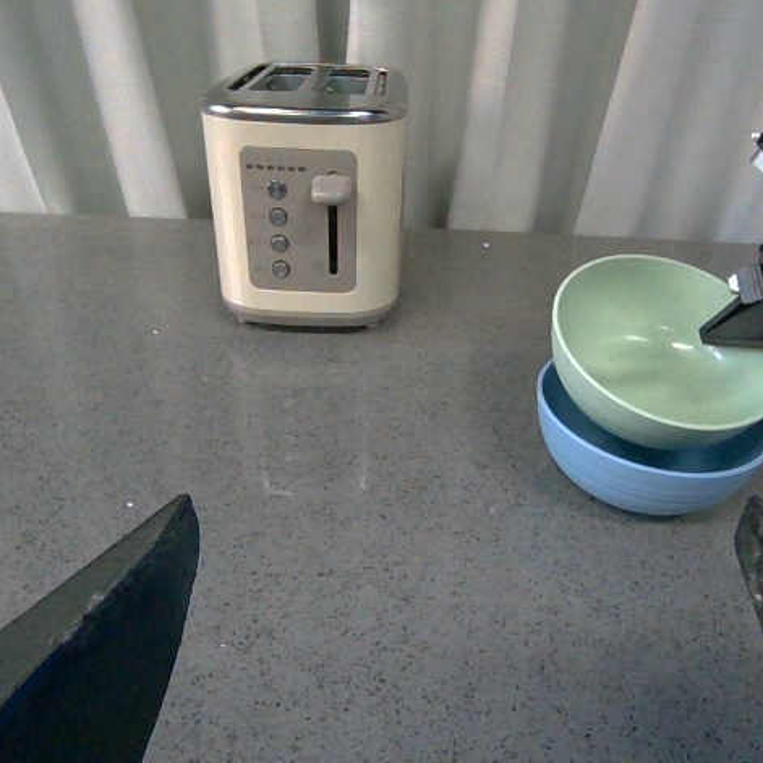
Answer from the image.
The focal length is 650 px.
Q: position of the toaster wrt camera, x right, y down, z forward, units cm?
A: (-6.9, -17.1, 44.9)
